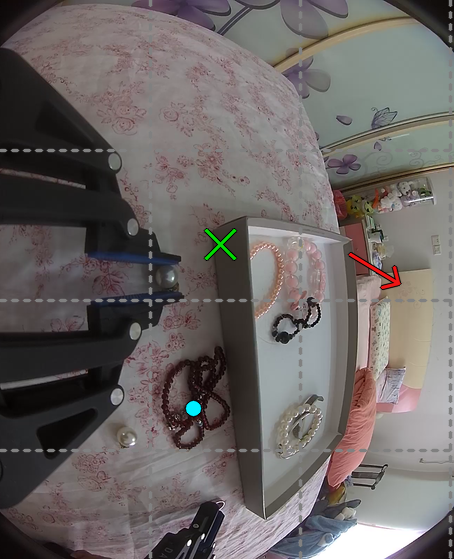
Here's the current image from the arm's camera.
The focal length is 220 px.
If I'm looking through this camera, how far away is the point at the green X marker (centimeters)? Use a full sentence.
The camera sees the point at the green X marker at a depth of 14.2 cm.
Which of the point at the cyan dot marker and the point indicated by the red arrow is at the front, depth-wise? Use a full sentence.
Looking at the point at the cyan dot marker and the point indicated by the red arrow, the camera sits closer to the point at the cyan dot marker.
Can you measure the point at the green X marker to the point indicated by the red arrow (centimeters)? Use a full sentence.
As the crow flies, the point at the green X marker to the point indicated by the red arrow is 205.2 cm.
